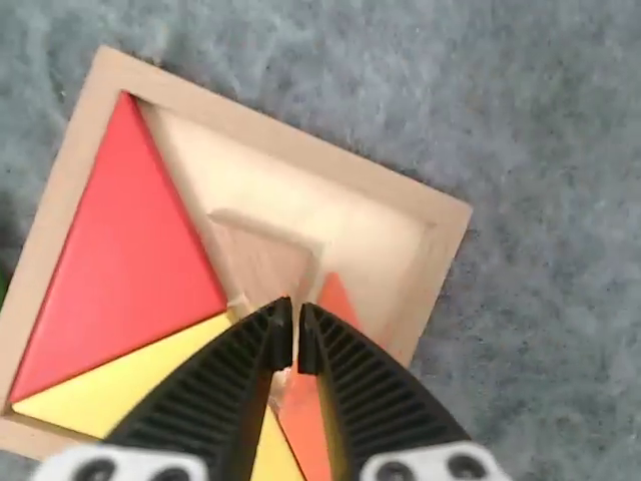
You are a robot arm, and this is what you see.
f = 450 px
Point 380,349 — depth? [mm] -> 104 mm
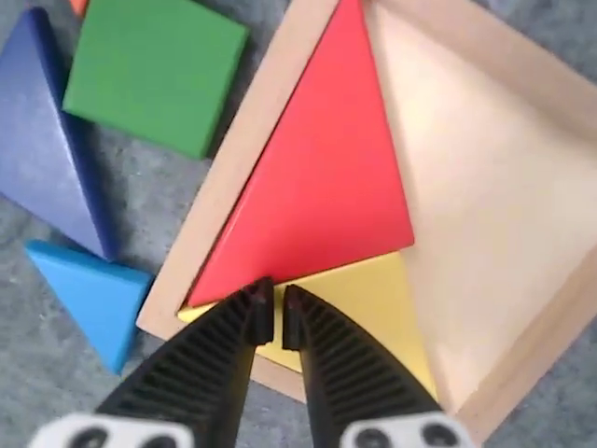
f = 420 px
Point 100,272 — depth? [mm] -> 123 mm
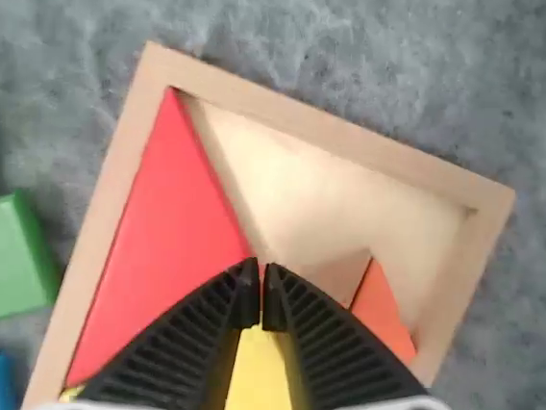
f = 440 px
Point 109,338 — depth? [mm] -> 138 mm
